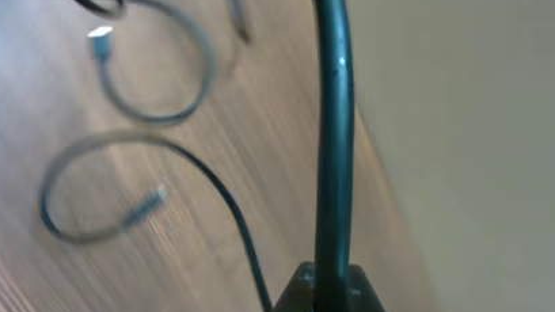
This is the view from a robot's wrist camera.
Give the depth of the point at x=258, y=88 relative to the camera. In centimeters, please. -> Approximately 59.3 cm.
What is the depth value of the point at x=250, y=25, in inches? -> Approximately 23.1 in.
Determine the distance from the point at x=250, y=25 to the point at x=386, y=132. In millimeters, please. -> Approximately 281 mm.
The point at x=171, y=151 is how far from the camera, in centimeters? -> Approximately 51.4 cm.
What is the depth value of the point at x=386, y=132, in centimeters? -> Approximately 70.8 cm.
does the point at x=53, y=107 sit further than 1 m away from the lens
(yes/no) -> No.
